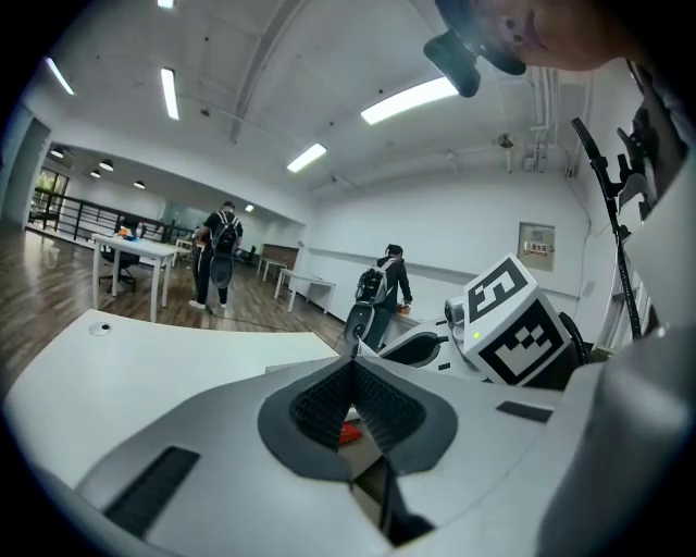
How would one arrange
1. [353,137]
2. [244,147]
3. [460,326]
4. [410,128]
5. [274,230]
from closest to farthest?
[460,326] → [410,128] → [353,137] → [244,147] → [274,230]

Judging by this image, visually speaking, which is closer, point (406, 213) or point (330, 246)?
point (406, 213)

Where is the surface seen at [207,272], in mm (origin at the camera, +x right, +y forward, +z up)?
(-1955, 1823, 57)

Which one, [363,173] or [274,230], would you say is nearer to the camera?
[363,173]

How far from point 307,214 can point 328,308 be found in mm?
2690

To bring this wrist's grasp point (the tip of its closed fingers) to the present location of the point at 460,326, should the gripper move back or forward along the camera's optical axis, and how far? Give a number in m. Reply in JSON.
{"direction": "forward", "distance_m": 0.026}

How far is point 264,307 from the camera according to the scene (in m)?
2.759

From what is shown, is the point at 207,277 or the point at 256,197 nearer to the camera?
the point at 207,277

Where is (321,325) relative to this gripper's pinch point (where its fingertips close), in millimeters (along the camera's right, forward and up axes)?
(-528, 2689, -811)

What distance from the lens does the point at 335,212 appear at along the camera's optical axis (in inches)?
152.72

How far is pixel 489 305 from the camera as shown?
0.101 m

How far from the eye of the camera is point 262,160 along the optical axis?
3.230 meters

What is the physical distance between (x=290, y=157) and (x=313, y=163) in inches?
22.53

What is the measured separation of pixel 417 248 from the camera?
2.345m

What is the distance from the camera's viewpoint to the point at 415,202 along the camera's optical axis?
7.973ft

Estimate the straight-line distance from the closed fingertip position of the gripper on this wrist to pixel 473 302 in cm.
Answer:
10.3

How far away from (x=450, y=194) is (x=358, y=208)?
1.855 metres

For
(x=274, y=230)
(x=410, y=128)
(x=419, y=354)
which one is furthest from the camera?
(x=274, y=230)

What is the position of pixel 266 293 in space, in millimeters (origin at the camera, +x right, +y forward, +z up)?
(-2009, 3680, -396)

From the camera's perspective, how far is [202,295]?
1795 mm

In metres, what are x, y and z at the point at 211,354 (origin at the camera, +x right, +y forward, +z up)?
(-0.339, 0.307, -0.189)

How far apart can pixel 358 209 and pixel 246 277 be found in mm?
3752

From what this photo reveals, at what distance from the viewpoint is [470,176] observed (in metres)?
1.842

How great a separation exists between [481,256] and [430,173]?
62.53 inches

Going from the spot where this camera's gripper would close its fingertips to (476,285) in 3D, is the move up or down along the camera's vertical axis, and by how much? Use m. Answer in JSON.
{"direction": "up", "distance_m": 0.045}

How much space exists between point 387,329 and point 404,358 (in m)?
2.515

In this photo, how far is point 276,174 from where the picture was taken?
356.0 centimetres
